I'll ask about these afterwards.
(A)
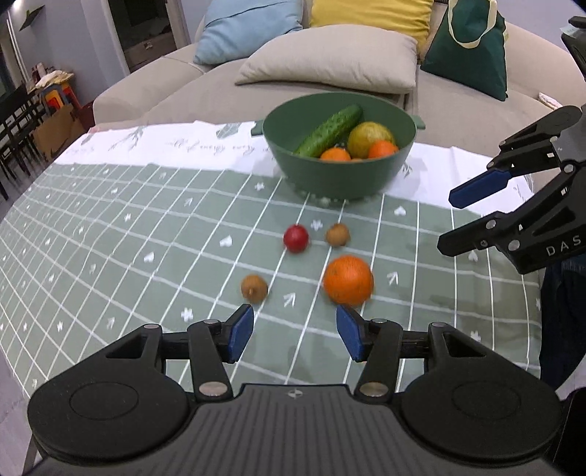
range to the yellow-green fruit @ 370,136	328 millimeters
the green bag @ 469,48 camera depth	439 millimeters
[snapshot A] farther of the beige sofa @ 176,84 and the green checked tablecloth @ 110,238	the beige sofa
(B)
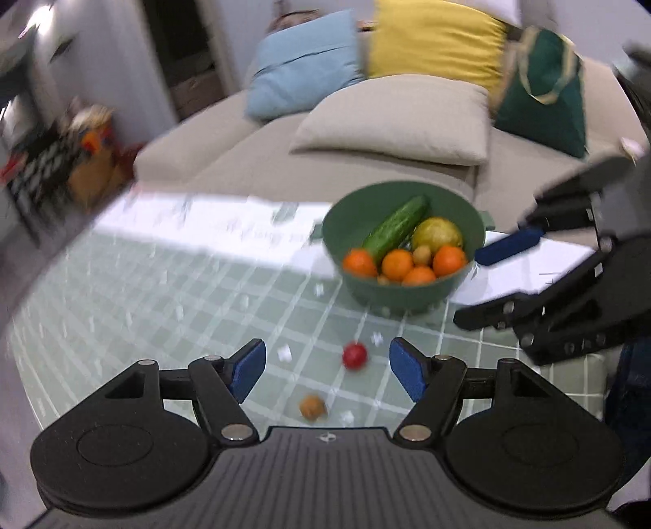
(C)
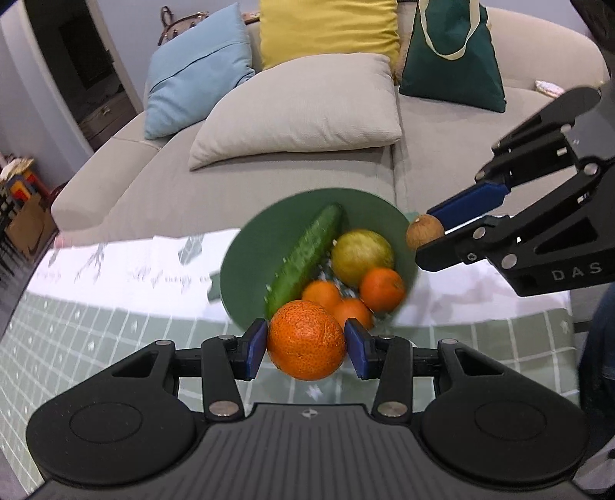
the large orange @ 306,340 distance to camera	139 millimeters
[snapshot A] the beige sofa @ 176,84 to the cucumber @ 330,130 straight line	742 millimeters
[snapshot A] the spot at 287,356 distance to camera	228 millimeters
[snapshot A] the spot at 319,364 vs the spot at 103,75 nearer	the spot at 319,364
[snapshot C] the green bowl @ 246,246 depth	316 millimeters
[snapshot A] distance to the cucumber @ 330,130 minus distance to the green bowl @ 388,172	68 millimeters
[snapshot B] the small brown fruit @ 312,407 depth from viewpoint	270 millimeters
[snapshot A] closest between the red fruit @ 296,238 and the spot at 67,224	the red fruit @ 296,238
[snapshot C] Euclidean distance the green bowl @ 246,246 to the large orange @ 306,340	197 millimeters
